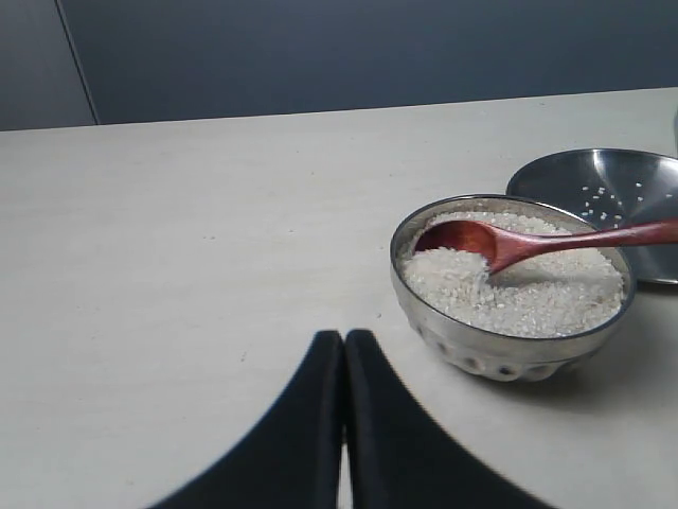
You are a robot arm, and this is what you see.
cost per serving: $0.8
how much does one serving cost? $0.8
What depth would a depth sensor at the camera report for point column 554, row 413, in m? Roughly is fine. 0.31 m
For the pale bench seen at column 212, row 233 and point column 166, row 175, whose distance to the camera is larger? point column 166, row 175
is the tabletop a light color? yes, the tabletop is a pale off-white.
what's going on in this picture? a metal bowl of white rice with a reddish spoon in it sits on a pale table, with a dark dish behind it and a dark pointed gripper at the bottom.
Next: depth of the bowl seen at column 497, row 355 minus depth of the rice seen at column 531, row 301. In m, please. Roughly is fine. -0.05 m
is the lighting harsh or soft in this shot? fairly soft and even
